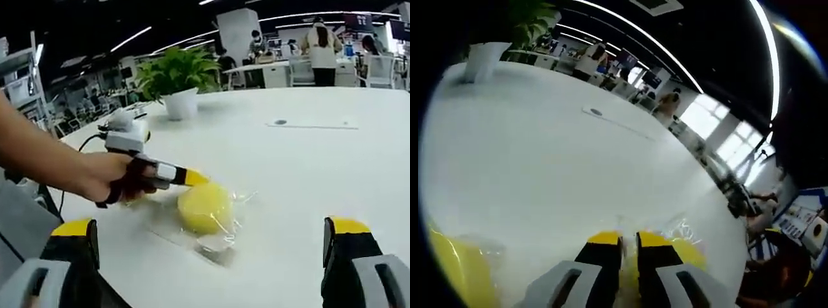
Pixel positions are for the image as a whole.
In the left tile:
Checking: how far is point (x=83, y=106) from my camera right now (m)?
4.96

Checking: how far is the white table at (x=355, y=159) from my camera right now (m)?
0.31

Checking: how far is the bagged yellow silicone block at (x=204, y=207) from my camera right now (m)?
0.27

Checking: how far is point (x=278, y=79) from my camera right now (m)?
2.79

Checking: how far is point (x=257, y=6) from my camera right now (m)?
4.25

Checking: how far is point (x=140, y=255) from my camera right now (m)?
0.25

Estimate how far from the lens point (x=289, y=154) is. (in m)
0.40

How far off is point (x=244, y=2) from whoever took this picture (m)?
3.81

